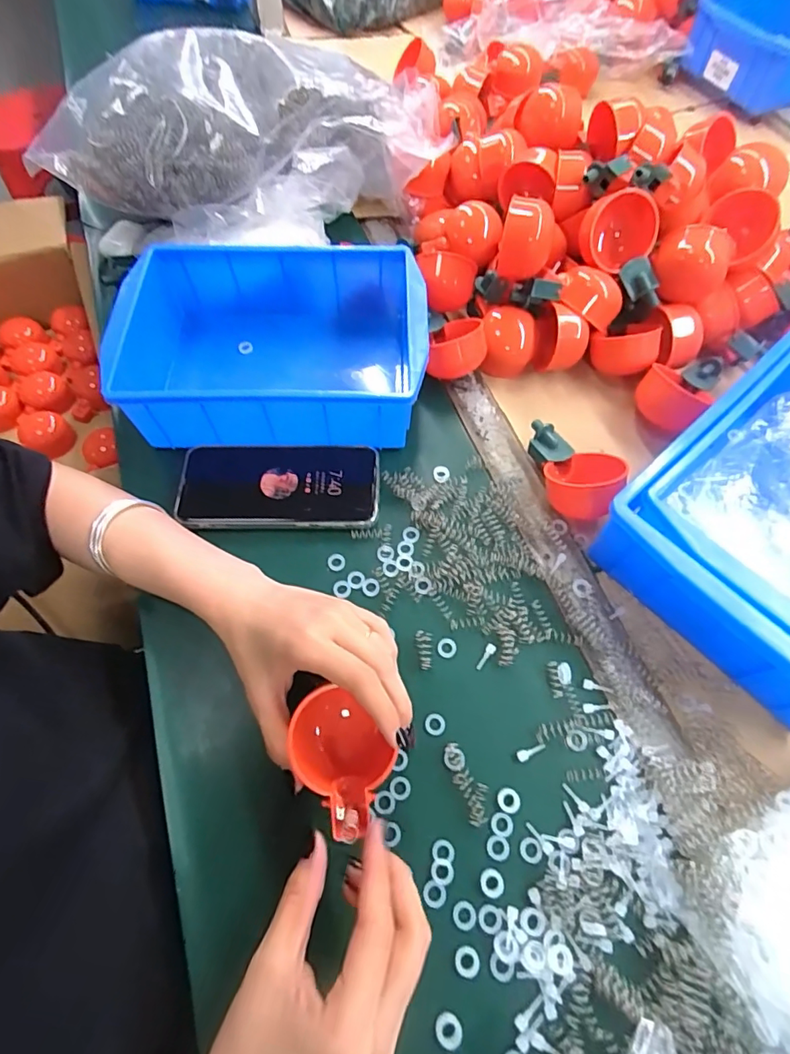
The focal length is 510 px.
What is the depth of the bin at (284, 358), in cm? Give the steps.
Opposite edges: (99, 350), (428, 350)
Real size: about 29.7 cm
Size in the image = 428 - 99 = 329 px
Distance = focal length * real size / size in the image = 510 * 29.7 / 329 = 46.0 cm
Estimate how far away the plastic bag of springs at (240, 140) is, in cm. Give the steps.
Opposite edges: (24, 159), (450, 135)
Real size: about 41.4 cm
Size in the image = sqrt((450 - 24)^2 + (159 - 135)^2) = 427 px
Distance = focal length * real size / size in the image = 510 * 41.4 / 427 = 49.4 cm
